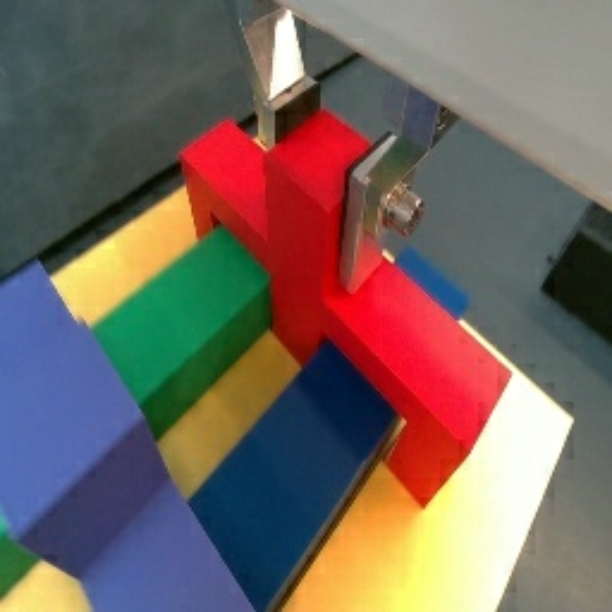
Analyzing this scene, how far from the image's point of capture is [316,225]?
0.123 m

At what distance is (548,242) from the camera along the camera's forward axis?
12.58 inches

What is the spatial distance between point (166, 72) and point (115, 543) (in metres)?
0.298

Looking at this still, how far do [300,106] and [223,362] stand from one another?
9.1 centimetres

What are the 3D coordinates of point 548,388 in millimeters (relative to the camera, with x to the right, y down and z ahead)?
(170, 41, 252)

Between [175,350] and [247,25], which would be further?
[175,350]

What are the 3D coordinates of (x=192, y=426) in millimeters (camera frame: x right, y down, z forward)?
(-47, 40, 167)

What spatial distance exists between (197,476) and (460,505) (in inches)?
4.42

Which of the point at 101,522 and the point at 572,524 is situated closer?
the point at 101,522

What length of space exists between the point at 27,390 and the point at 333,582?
0.115 m

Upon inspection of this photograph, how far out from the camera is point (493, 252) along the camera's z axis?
1.014 feet

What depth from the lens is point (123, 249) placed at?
21.2 cm

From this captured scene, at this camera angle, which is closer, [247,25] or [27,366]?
[27,366]

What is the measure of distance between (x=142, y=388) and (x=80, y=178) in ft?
0.652

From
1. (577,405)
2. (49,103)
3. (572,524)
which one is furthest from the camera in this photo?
(49,103)

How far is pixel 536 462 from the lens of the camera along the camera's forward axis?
0.170 m

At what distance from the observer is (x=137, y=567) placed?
10.3 cm

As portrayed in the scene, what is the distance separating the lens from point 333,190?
0.120 m

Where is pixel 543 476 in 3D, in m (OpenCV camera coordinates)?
(0.110, 0.057, 0.167)

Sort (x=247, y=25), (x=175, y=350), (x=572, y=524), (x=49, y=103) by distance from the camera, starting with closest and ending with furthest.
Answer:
(x=247, y=25) → (x=175, y=350) → (x=572, y=524) → (x=49, y=103)

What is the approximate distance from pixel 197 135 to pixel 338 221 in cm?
25.6

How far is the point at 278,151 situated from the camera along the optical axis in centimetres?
12.8

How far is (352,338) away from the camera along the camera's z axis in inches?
5.47
